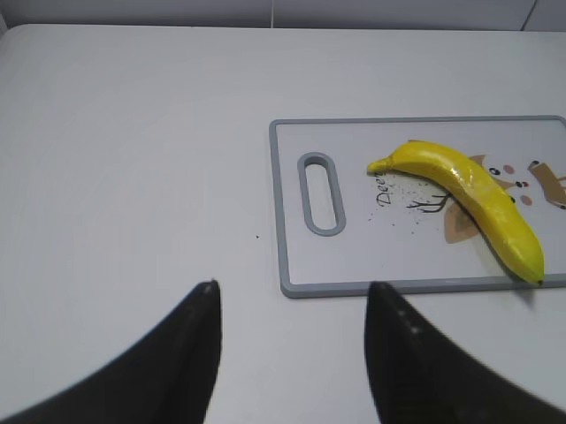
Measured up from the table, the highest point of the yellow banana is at 0.035 m.
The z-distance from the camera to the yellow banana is 0.397 m.
